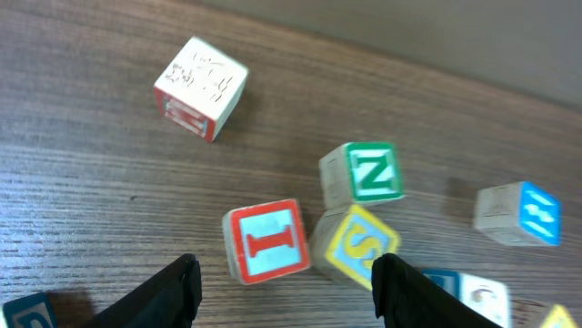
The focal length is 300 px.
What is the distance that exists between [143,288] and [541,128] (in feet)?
1.05

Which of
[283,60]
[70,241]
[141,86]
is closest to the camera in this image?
[70,241]

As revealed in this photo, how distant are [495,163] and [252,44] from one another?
200 mm

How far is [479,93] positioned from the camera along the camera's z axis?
24.1 centimetres

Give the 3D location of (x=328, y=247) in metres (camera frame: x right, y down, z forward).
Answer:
(0.016, 0.036, 0.130)

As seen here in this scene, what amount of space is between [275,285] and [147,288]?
90 mm

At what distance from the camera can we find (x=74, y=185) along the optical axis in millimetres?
134

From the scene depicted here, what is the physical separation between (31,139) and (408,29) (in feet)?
0.73

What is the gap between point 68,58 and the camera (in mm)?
148

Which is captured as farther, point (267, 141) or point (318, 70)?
point (318, 70)

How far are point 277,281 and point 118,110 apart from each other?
0.390 feet

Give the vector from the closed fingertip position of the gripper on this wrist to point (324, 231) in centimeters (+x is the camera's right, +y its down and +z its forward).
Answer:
(1.7, -0.1, 5.0)

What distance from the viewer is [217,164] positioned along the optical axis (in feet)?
0.52

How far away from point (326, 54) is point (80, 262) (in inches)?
7.14

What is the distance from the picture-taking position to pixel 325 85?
0.19 meters

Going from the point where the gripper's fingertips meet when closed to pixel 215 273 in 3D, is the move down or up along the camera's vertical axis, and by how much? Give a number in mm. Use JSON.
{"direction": "down", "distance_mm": 19}

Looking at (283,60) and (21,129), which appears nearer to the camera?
(21,129)

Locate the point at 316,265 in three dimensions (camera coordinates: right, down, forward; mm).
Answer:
(13, 51, 151)

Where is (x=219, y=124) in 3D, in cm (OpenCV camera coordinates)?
(-3.5, -2.0, 14.5)

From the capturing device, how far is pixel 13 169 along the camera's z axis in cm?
12.9

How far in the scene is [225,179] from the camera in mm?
156

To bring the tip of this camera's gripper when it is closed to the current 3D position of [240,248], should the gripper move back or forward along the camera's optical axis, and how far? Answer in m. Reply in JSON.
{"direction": "forward", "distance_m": 0.024}

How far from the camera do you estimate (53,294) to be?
121 millimetres

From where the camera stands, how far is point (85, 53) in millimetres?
151

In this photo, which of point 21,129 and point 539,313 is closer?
point 21,129

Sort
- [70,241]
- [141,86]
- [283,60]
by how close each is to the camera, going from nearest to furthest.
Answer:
[70,241], [141,86], [283,60]

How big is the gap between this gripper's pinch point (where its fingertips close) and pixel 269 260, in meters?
0.03
